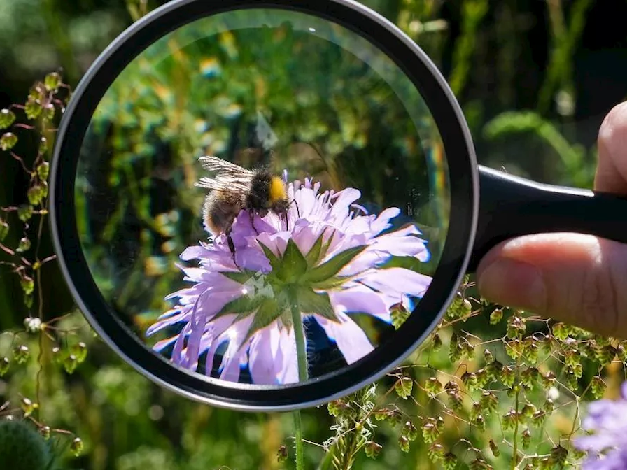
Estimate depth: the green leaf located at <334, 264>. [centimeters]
22.7
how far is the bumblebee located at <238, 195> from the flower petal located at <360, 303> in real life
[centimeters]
2.3
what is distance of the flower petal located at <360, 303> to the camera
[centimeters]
23.0
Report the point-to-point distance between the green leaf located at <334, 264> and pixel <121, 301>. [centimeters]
3.2
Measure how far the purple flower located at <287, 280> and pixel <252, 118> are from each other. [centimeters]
3.5
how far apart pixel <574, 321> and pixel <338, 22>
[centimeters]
5.4
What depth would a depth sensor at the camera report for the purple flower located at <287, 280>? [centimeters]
22.7
